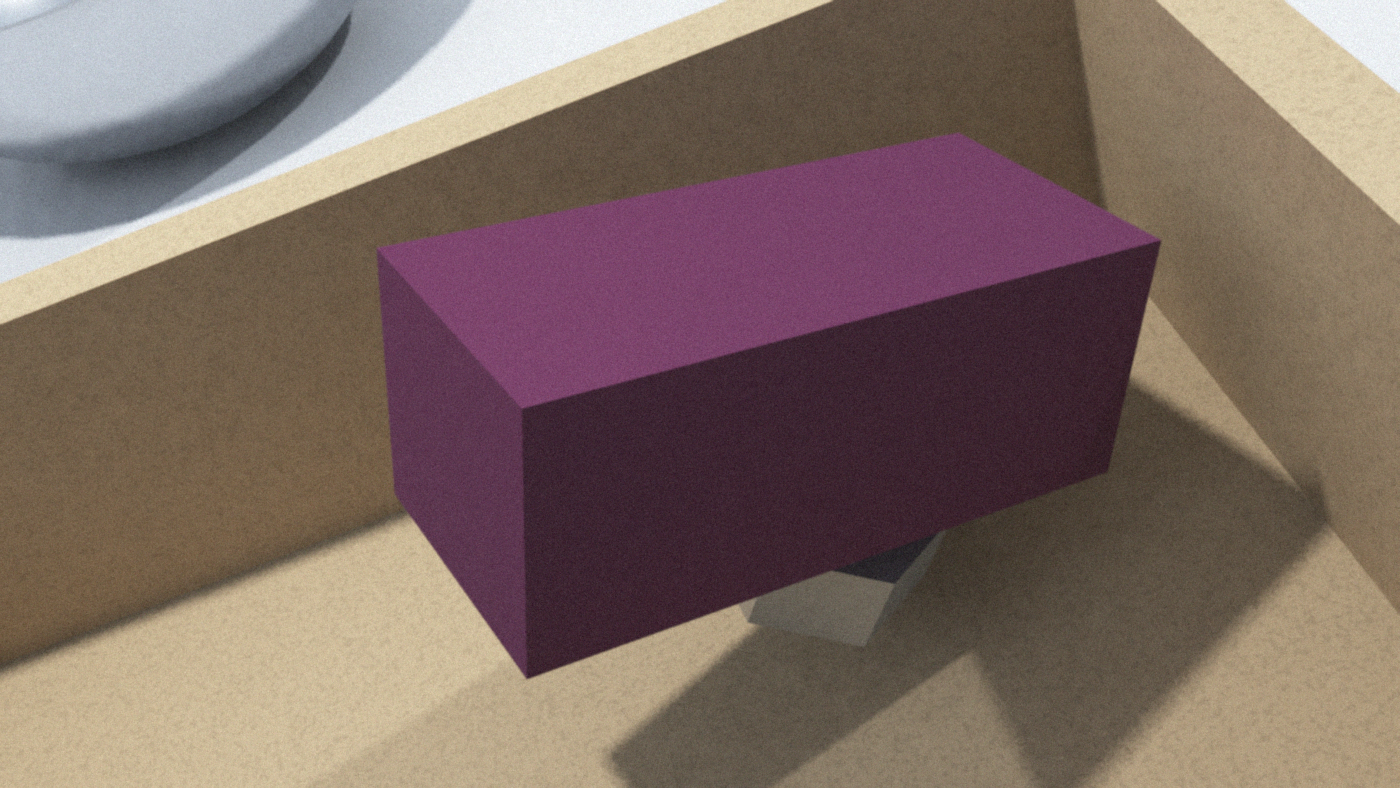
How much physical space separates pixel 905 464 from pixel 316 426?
5.14 inches

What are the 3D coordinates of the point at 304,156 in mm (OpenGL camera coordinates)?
(-114, 68, -424)

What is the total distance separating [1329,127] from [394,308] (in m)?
0.122

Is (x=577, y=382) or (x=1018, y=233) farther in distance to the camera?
(x=1018, y=233)

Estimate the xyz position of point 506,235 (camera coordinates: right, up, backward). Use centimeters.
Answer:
(-2.6, 2.1, -19.4)

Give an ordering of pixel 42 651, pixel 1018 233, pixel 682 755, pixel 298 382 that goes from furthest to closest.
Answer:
pixel 42 651
pixel 298 382
pixel 682 755
pixel 1018 233

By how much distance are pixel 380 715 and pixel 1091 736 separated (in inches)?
4.82

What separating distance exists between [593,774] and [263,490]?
0.307 ft

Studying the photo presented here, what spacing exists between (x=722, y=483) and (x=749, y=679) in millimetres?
73

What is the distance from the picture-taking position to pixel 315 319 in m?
0.265

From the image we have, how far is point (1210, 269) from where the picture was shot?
0.241 m

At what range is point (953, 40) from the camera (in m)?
0.258

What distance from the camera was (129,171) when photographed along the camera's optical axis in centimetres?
45.0

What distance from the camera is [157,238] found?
257 mm

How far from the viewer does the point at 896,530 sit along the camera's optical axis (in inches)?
7.97

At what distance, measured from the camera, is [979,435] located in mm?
202

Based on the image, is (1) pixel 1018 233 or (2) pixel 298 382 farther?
(2) pixel 298 382

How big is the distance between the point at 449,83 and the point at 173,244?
0.188 metres

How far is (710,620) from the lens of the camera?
0.835 feet

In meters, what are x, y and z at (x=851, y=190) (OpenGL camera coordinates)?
(0.022, 0.029, -0.212)

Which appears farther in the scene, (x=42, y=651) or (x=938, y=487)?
(x=42, y=651)

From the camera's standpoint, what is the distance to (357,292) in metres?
0.264

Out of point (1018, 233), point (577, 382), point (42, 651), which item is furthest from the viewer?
point (42, 651)
